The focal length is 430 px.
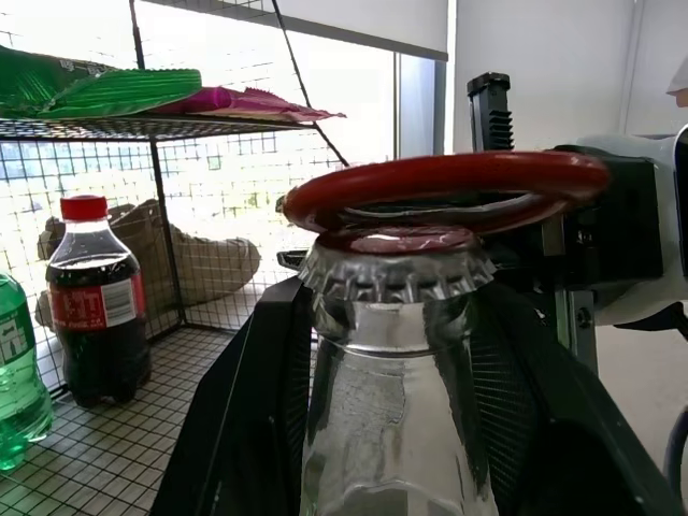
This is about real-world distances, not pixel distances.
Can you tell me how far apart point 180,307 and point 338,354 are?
435 millimetres

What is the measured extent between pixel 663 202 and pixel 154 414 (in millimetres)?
330

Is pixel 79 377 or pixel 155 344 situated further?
pixel 155 344

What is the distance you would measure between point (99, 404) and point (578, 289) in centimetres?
34.1

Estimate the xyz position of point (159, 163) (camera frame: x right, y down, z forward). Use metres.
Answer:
(-0.198, -0.100, 0.452)

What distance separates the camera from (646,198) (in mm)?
131

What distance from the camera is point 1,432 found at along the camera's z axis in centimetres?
25.7

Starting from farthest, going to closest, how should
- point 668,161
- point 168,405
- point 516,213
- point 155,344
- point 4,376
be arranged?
1. point 155,344
2. point 168,405
3. point 4,376
4. point 668,161
5. point 516,213

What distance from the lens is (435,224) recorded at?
0.08 meters

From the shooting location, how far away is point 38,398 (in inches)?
10.72

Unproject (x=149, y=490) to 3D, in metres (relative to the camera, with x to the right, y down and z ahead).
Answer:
(-0.112, 0.134, 0.240)

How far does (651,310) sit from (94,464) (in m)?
0.31

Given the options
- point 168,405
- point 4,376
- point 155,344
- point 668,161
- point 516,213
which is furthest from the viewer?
point 155,344

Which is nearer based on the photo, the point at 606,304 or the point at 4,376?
the point at 606,304

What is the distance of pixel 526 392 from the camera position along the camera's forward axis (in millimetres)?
66

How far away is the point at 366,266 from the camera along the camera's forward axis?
2.89 inches

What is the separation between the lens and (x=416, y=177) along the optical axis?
0.181 ft

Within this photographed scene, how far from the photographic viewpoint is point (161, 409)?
318 millimetres

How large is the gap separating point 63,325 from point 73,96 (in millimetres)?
213

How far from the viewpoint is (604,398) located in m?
0.06

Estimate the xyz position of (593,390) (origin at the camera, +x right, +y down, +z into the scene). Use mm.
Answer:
(38, 20, 64)

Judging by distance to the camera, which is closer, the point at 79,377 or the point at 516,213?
the point at 516,213
